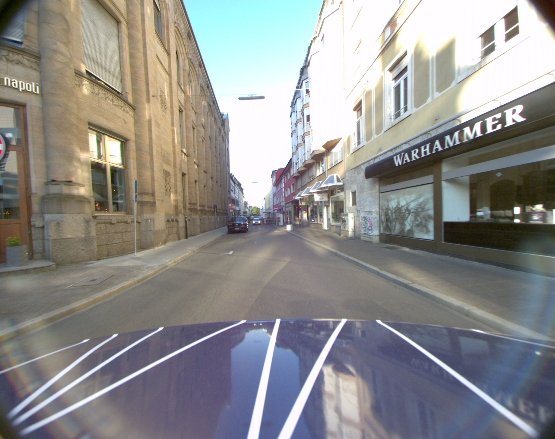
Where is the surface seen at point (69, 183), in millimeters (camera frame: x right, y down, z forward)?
(-7272, -1331, 6782)

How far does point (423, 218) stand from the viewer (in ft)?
22.3

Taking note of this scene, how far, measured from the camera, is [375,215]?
923 cm

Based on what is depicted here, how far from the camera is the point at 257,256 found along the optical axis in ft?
26.8

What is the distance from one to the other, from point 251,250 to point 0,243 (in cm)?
825

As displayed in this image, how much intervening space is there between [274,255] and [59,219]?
752 centimetres

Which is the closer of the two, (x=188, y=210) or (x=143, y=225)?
(x=143, y=225)

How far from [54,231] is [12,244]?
0.87 metres

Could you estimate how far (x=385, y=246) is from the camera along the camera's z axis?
8.89m

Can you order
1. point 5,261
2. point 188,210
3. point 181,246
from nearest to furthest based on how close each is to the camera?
1. point 5,261
2. point 181,246
3. point 188,210

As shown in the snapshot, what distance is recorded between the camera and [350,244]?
10242 millimetres

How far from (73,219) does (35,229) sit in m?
0.96

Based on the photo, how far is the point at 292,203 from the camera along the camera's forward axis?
3219cm

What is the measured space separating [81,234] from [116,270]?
2.02 meters

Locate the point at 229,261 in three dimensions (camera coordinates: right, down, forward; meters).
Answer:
(-1.94, 1.55, 7.64)

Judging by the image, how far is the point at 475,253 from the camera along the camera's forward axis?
5233 mm

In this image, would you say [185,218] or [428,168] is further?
[185,218]

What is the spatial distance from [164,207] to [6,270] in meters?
6.75

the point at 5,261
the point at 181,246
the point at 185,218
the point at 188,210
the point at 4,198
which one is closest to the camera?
the point at 5,261

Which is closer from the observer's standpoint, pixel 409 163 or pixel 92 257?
pixel 409 163

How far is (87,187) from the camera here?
7533 millimetres

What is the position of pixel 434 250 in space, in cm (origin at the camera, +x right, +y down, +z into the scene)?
(514, 93, 644)

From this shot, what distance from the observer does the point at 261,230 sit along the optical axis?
75.6 ft
